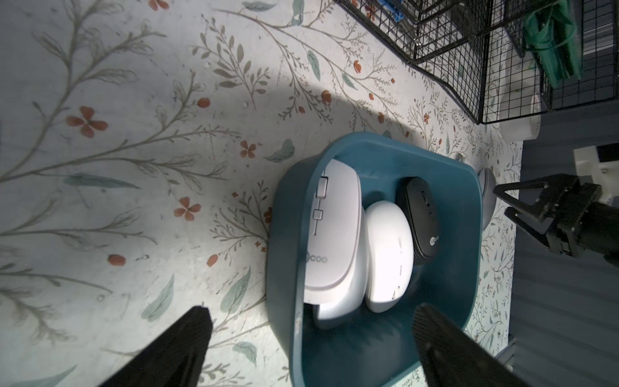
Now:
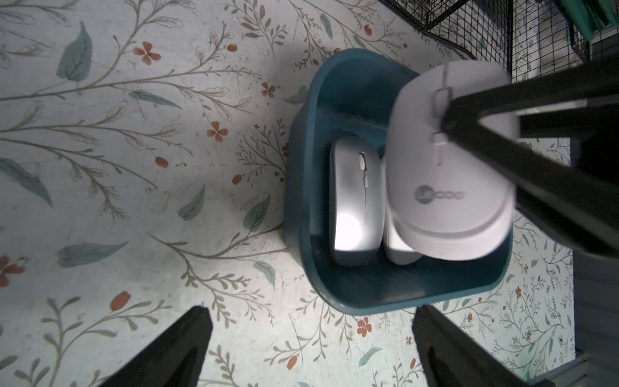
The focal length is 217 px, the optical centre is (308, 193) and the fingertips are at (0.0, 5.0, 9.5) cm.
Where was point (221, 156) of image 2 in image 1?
[193, 237]
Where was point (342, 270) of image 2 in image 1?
[326, 333]
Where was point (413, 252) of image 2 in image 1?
[391, 301]
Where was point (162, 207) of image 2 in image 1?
[120, 314]
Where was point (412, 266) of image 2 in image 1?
[391, 312]
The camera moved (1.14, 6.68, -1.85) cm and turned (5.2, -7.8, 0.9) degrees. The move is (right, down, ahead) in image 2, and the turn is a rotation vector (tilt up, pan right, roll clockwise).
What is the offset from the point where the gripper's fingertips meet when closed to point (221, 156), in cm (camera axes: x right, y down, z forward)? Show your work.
Match in image 1: (193, 237)
Lens distortion: small
Without the rotation = (193, 237) rotated by (-5.2, 7.8, -0.9) degrees = (227, 256)
Parallax in y = 256 − 156 = 100 px
Pixels from centre = 256 − 193 = 63 px
Depth = (focal length × move down − pixels from centre × move ahead) / parallax = (217 × 6.68 − 63 × (-1.85)) / 100 = (1449.56 − (-116.55)) / 100 = 1566.11 / 100 = 15.7 cm
Right of the camera ≈ -6.3 cm
Down from the camera ≈ -2.5 cm
Offset = (right, down, depth) − fingertips = (-6.3, -2.5, 15.7) − (0.0, 5.0, 9.5) = (-6.3, -7.5, 6.2) cm
Would the fingertips close on that exact spot? no
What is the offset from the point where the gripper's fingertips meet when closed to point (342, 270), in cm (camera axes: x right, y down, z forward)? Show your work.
Match in image 1: (326, 333)
Lens distortion: small
Without the rotation = (326, 333) rotated by (-5.2, 7.8, -0.9) degrees = (361, 366)
Parallax in y = 366 − 270 = 96 px
Pixels from centre = 366 − 193 = 173 px
Depth = (focal length × move down − pixels from centre × move ahead) / parallax = (217 × 6.68 − 173 × (-1.85)) / 96 = (1449.56 − (-320.05)) / 96 = 1769.61 / 96 = 18.4 cm
Right of the camera ≈ 2.9 cm
Down from the camera ≈ 6.1 cm
Offset = (right, down, depth) − fingertips = (2.9, 6.1, 18.4) − (0.0, 5.0, 9.5) = (2.9, 1.1, 8.9) cm
Would the fingertips close on that exact spot? no
